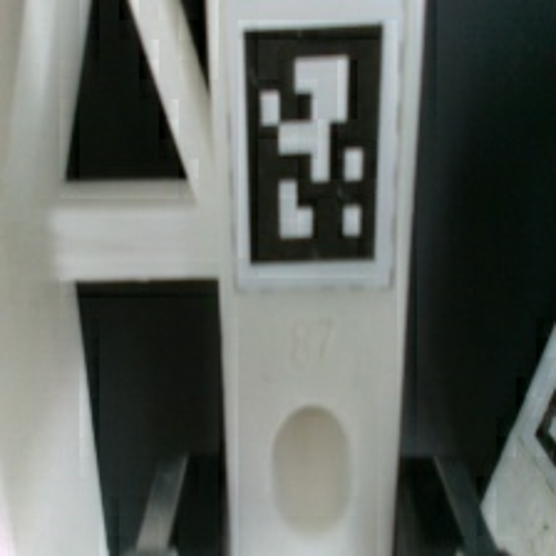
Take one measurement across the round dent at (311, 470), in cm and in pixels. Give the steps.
Real size ≈ 1.2 cm
Edge pixels: (274, 470), (348, 470)
Size in pixels = 348 − 274 = 74 px
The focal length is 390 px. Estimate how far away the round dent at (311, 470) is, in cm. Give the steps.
Depth = focal length × real size ÷ size in pixels = 390 × 1.2 ÷ 74 = 6.3 cm
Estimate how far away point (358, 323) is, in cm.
6.5
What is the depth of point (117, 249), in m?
0.072
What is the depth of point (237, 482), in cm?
6.4
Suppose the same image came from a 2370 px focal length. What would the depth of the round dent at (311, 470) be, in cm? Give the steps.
Depth = focal length × real size ÷ size in pixels = 2370 × 1.2 ÷ 74 = 38.4 cm
